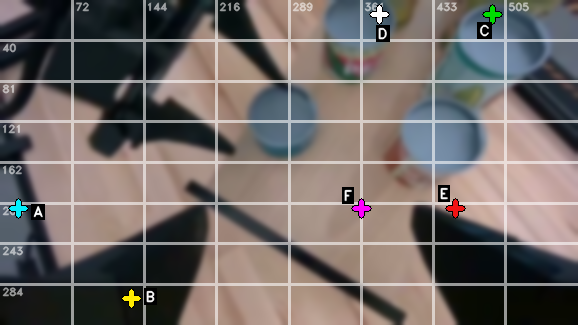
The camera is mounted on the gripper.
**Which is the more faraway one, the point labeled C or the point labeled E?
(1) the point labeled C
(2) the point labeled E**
2

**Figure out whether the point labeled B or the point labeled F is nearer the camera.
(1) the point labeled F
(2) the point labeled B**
2

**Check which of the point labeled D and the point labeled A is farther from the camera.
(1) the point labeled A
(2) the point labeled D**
1

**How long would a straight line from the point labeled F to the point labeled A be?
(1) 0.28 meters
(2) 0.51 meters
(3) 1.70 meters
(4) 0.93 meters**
2

